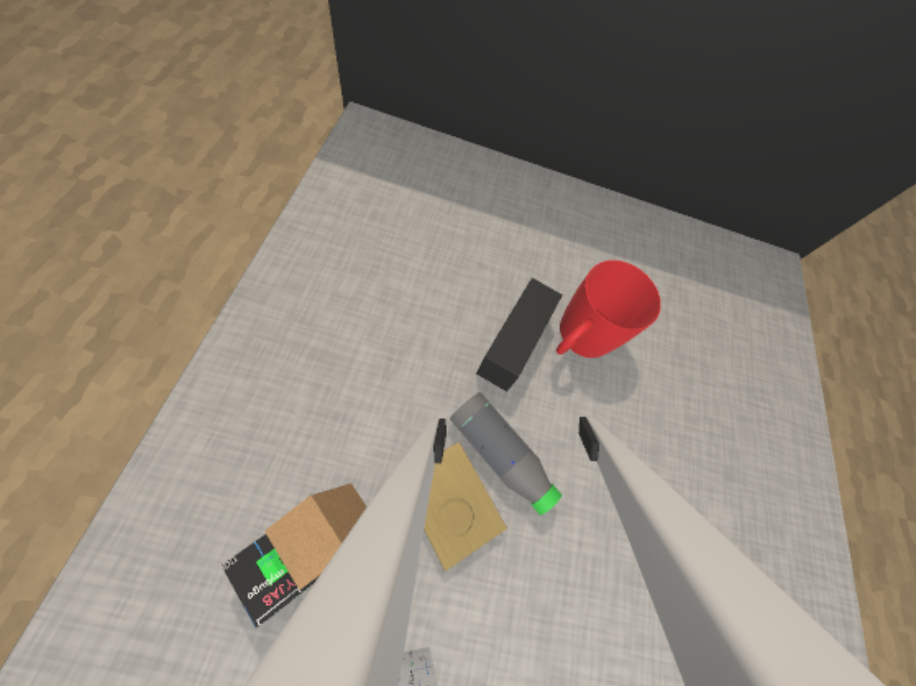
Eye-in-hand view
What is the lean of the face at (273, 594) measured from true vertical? 90 degrees.
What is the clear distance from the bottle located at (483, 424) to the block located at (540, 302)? 26 mm.
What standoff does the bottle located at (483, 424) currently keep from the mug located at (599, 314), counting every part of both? 96 mm.
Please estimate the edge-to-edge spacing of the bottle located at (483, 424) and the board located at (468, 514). 7 mm.
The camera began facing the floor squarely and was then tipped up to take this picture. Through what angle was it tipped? 26 degrees.
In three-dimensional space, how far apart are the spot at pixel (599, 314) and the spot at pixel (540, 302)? 114 mm.
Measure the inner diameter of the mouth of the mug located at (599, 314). 85 mm.
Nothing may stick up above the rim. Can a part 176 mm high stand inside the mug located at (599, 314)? No.
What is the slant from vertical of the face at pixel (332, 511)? 19 degrees.
